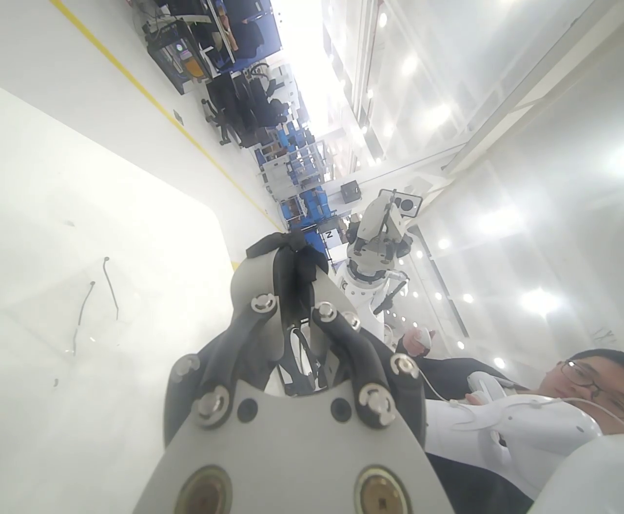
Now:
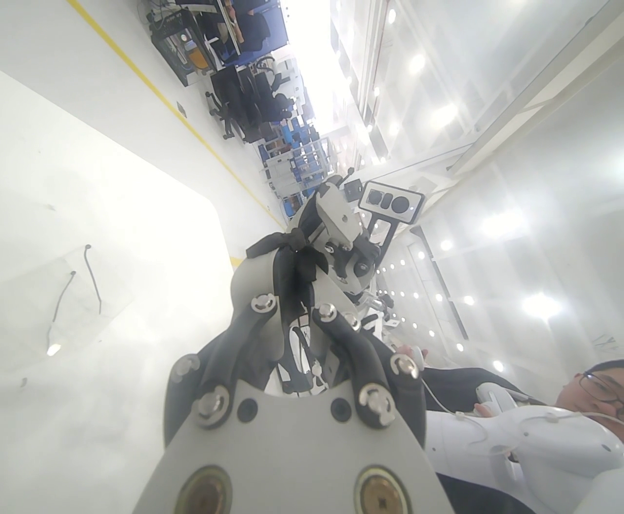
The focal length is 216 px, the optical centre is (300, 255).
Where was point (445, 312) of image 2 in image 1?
[445, 310]
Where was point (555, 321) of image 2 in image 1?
[553, 317]
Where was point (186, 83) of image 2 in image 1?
[182, 92]
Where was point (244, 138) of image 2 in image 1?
[241, 143]
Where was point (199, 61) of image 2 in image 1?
[194, 69]
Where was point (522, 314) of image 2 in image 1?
[521, 310]
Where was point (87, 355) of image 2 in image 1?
[107, 357]
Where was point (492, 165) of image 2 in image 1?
[486, 163]
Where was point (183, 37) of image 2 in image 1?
[179, 47]
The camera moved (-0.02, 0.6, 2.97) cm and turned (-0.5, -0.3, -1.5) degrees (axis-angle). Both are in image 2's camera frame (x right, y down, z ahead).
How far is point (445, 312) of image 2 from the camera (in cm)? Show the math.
Same point in image 1: (445, 310)
Lens distortion: small
Corrected for the turn = (445, 310) rotated by (0.5, 0.3, 1.5) degrees = (445, 312)
Shift in x = 445 - 445 = 0 px, too small to triangulate
Depth by eye ≈ 825.7 cm
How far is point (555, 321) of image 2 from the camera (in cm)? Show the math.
Same point in image 1: (553, 317)
Lens distortion: small
Corrected for the turn = (553, 317) rotated by (0.5, 0.3, 1.5) degrees = (553, 322)
Shift in x = 553 - 555 = -2 px, too small to triangulate
Depth by eye ≈ 582.4 cm
